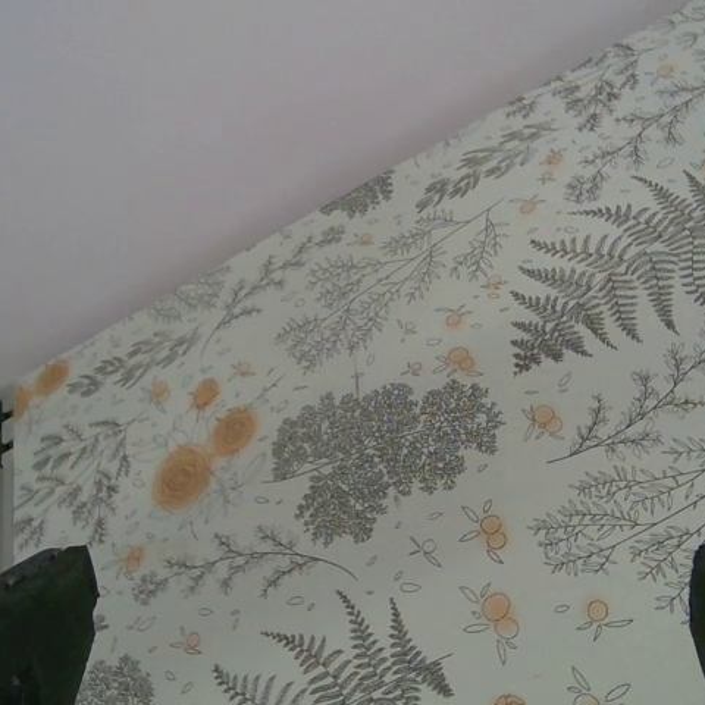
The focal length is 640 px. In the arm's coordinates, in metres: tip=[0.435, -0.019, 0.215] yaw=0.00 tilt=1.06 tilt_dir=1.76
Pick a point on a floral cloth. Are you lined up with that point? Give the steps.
Floral cloth: at (614, 345)
Going straight down, the gripper lands at: (556, 703)
Error right in the image: about 0.054 m
Error up in the image: about 0.159 m
Image right, in the arm's axes = (cos(yaw), sin(yaw)) = (cos(0.00), sin(0.00)) = (1.000, 0.000)
Image up, in the arm's axes = (-sin(yaw), cos(yaw)) = (0.000, 1.000)
Move = error right * image right + error up * image up = 0.054 * (1.000, 0.000) + 0.159 * (0.000, 1.000) = (0.054, 0.159) m
New position = tip + move = (0.435, -0.019) + (0.054, 0.159) = (0.489, 0.140) m
Length of the move = sqrt(0.054^2 + 0.159^2) = 0.168 m
Lined up (within 0.02 m)? 0.168 >= 0.02, so no
